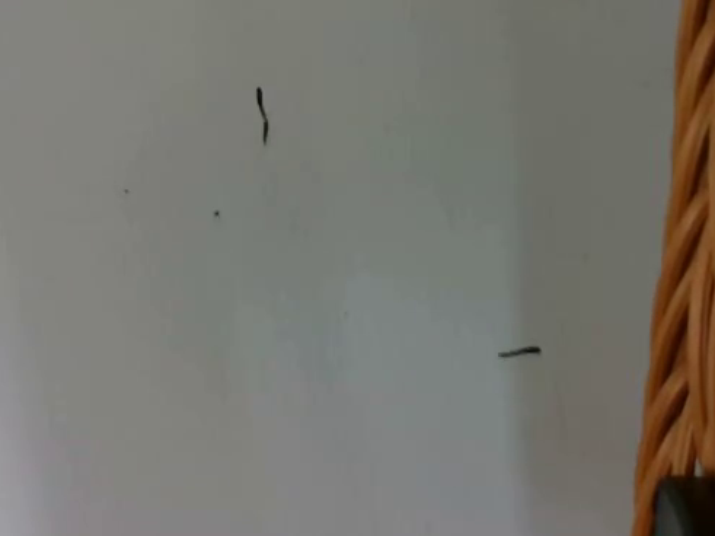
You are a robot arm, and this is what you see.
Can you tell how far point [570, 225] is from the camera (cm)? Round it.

27

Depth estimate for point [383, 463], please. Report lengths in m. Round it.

0.25

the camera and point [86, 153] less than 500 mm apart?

yes

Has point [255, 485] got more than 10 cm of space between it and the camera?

yes

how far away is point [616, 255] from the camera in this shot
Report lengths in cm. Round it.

27

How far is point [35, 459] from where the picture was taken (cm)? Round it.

22

